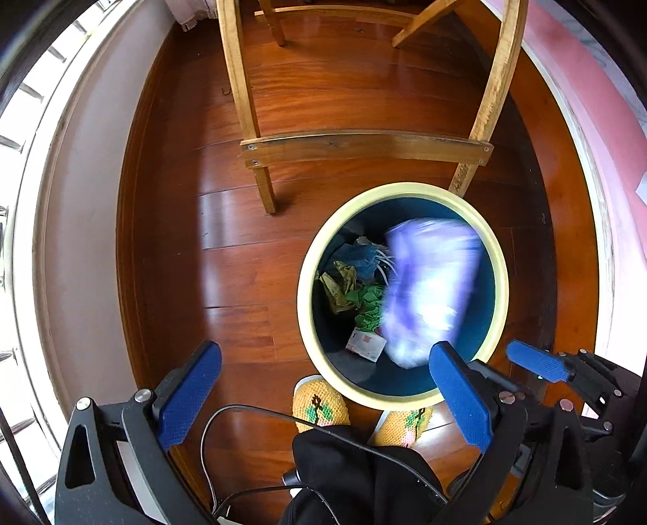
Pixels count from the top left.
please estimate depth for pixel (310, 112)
47.7 cm.

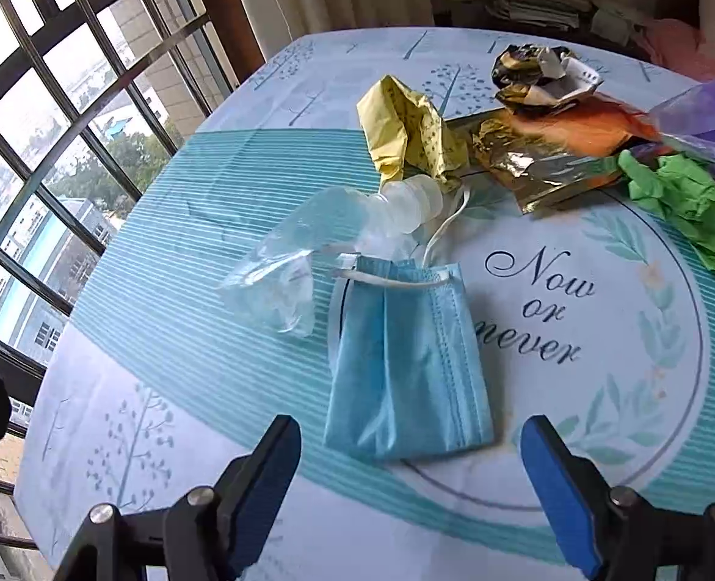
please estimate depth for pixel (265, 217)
24.7 cm.

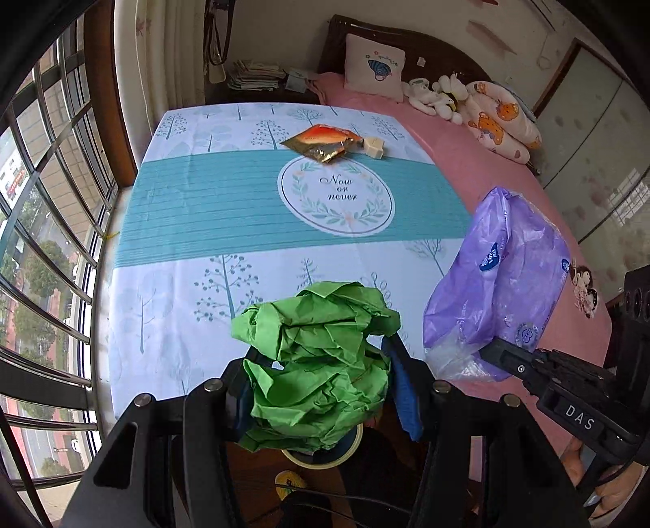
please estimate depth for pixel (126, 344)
21.4 cm.

